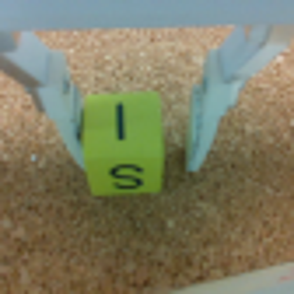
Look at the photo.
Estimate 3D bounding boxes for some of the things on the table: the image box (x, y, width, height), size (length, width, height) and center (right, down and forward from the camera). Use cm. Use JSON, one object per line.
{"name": "yellow-green letter cube", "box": [80, 91, 84, 105], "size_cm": [3.6, 3.4, 3.6], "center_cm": [-1.1, 0.0, 17.3]}

